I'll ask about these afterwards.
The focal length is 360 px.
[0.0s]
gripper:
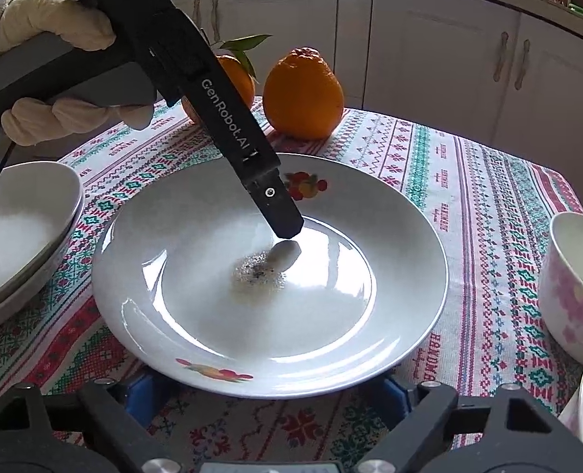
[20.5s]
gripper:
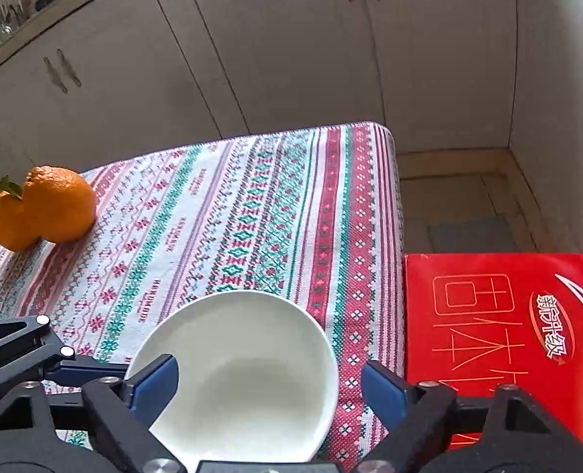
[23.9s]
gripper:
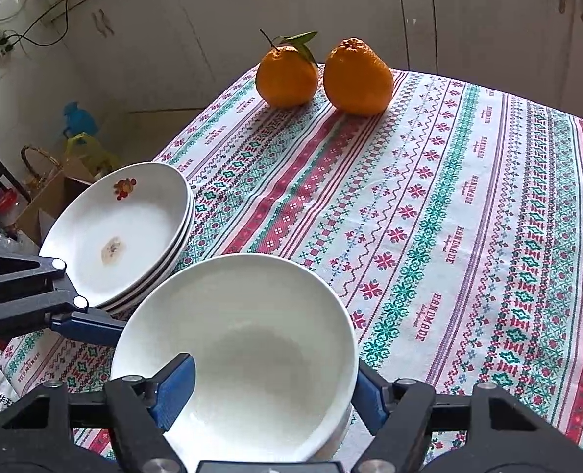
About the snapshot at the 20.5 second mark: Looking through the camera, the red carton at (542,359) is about 0.18 m away.
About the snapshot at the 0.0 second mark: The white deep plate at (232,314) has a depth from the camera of 0.16 m.
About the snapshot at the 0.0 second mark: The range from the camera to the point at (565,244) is 0.19 m.
